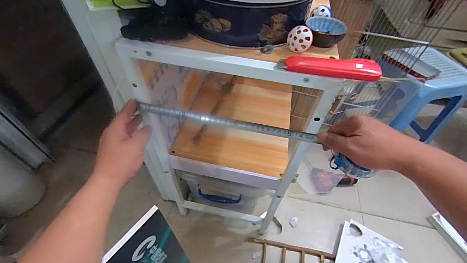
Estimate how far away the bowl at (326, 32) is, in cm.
37.1
